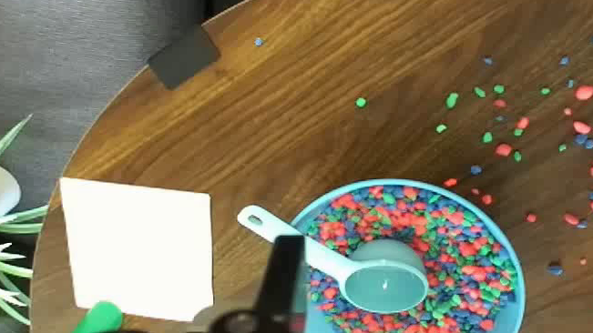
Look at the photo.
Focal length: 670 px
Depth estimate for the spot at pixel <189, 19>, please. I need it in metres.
1.248 metres

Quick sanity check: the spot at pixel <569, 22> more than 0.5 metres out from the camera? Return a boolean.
false

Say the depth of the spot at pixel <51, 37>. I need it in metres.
1.174 metres

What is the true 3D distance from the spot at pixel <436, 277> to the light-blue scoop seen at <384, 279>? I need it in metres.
0.042 metres

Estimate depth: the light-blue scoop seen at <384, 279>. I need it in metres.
0.453 metres

